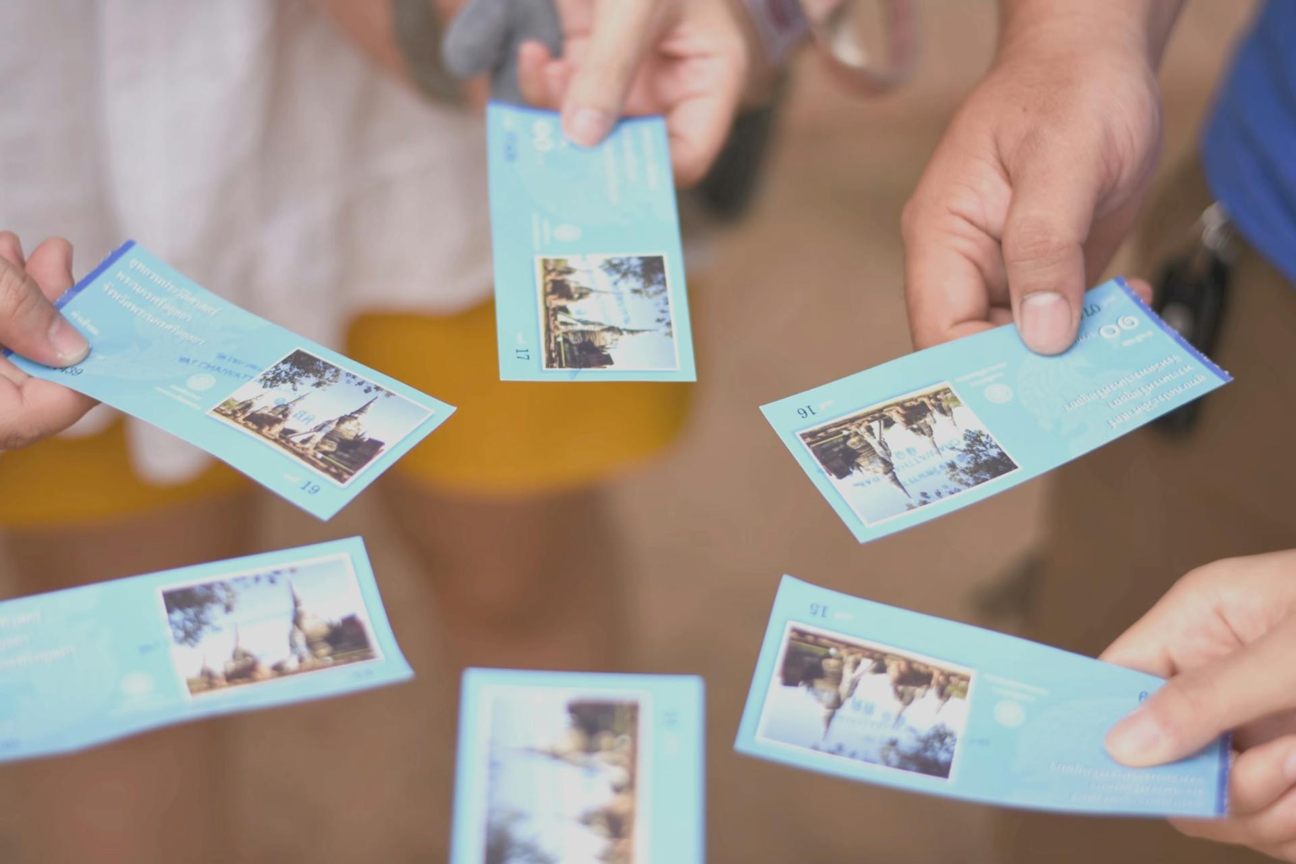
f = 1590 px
So how far away from us is the blue ticket @ (956, 713) in this picture?
=> ~463 millimeters
Tell me the width of the blue ticket @ (956, 713) in the real world.
=> ~50 millimeters
From end to end, how long is the blue ticket @ (956, 713)?
=> ~140 millimeters
